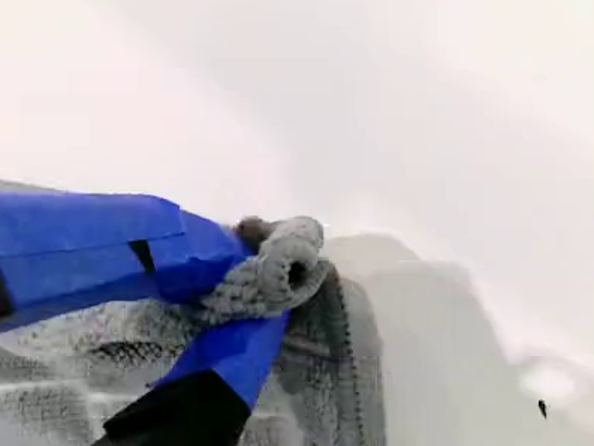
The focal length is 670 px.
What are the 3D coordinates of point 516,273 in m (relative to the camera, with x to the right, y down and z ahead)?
(0.040, 0.009, 0.121)

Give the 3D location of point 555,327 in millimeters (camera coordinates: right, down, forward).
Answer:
(46, 18, 118)

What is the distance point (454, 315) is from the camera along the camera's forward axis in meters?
0.128

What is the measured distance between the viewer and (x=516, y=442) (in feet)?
0.407

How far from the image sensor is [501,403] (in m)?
0.125

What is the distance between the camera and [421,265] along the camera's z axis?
130 millimetres

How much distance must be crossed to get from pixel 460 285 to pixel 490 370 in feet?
0.055

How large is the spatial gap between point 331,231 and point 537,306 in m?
0.043

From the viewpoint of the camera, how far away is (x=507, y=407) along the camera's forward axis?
0.408 feet

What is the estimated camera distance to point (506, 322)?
0.404 ft

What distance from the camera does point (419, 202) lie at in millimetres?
129

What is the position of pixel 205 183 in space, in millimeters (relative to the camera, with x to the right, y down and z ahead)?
(-20, -9, 152)

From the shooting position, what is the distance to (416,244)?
0.428ft

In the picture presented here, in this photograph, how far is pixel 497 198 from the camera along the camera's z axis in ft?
0.398
